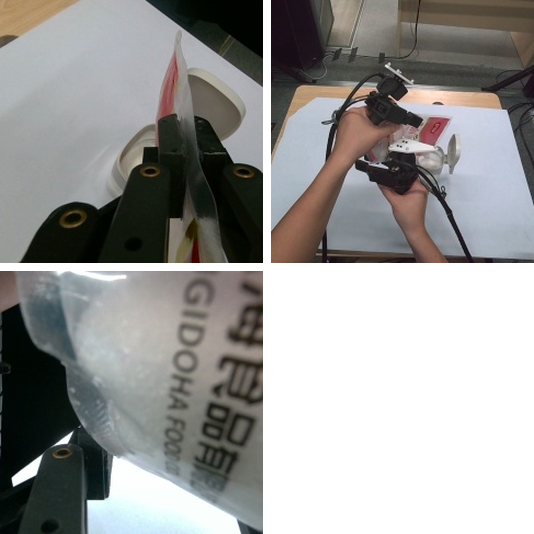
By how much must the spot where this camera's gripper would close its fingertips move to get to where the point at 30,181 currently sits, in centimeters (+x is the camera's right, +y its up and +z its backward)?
(-14.6, -6.0, -19.9)

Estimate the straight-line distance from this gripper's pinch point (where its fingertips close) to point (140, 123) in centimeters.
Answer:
25.7

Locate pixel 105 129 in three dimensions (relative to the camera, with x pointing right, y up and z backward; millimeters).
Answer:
(-36, 2, -353)

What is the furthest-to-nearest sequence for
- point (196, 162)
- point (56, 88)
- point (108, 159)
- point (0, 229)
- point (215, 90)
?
point (56, 88), point (108, 159), point (0, 229), point (215, 90), point (196, 162)

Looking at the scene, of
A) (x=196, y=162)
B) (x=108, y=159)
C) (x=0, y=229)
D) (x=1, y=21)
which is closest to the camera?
(x=196, y=162)

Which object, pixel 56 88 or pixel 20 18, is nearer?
pixel 56 88

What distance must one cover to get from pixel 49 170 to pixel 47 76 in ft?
0.473

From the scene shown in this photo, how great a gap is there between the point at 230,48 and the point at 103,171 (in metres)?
1.261

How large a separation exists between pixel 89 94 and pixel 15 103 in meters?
0.099

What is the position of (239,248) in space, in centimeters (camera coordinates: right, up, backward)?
(3.1, -3.3, -6.4)

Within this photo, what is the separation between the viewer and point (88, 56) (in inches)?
15.65

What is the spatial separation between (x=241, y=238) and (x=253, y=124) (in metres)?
0.388

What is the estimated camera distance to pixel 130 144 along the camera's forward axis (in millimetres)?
247

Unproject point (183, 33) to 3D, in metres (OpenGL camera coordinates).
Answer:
(0.103, 0.193, -0.458)

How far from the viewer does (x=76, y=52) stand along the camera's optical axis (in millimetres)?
396

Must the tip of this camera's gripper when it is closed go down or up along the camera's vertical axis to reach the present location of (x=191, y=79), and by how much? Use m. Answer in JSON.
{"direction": "up", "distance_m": 0.047}

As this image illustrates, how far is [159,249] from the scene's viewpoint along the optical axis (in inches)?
1.92

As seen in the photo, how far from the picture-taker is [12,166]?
31.2cm

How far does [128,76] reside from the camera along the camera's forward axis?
0.397 m

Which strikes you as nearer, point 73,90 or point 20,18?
point 73,90

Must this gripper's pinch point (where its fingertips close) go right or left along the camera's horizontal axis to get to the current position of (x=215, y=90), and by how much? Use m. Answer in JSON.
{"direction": "right", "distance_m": 0.048}

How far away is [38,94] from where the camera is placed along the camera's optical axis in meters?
0.356

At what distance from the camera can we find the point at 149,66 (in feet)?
1.352

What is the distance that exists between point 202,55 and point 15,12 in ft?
1.110

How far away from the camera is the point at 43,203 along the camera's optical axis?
0.301m

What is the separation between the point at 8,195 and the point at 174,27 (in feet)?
1.298

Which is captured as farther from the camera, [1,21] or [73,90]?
[1,21]
